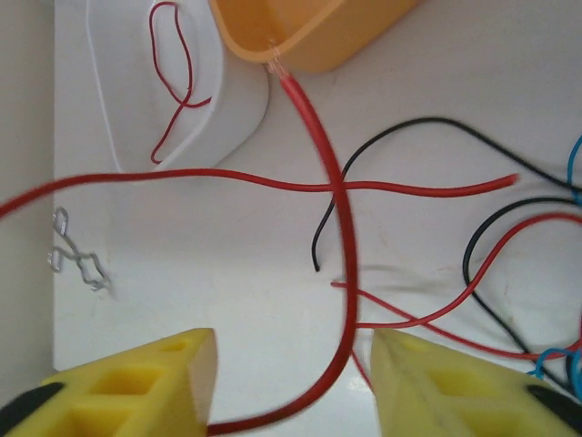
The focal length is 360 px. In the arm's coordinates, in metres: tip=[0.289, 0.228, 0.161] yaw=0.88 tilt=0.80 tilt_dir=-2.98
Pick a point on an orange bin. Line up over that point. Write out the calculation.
Orange bin: at (314, 34)
Where the gripper would land: (448, 281)
Gap right in the image ≈ -0.053 m
Gap up in the image ≈ 0.139 m
Image right, in the arm's axes = (cos(yaw), sin(yaw)) = (cos(0.88), sin(0.88)) = (0.637, 0.771)
Image up, in the arm's axes = (-sin(yaw), cos(yaw)) = (-0.771, 0.637)
Move = gap right × image right + gap up × image up = -0.053 × (0.637, 0.771) + 0.139 × (-0.771, 0.637) = (-0.141, 0.048) m
Goal = tip + move = (0.289, 0.228) + (-0.141, 0.048) = (0.148, 0.276) m
Distance to move = √((-0.141)² + 0.048²) = 0.149 m
Lined up before the move (within 0.02 m)? 0.149 ≥ 0.02, so no
